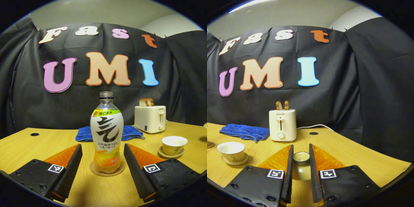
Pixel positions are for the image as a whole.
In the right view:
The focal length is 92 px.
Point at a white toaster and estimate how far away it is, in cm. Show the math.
Location: (282, 125)
Edges: (269, 126), (296, 125)
Size in the image = sqrt((296 - 269)^2 + (126 - 125)^2) = 27 px
Physical size: about 13.4 cm
Distance from the camera = focal length * physical size / size in the image = 92 * 13.4 / 27 = 45.7 cm
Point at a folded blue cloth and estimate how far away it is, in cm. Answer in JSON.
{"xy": [244, 131], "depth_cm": 44.5}
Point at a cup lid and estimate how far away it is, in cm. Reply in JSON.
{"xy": [301, 157], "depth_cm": 11.1}
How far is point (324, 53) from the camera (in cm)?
77.8
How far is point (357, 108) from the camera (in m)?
0.78
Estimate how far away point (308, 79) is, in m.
0.76
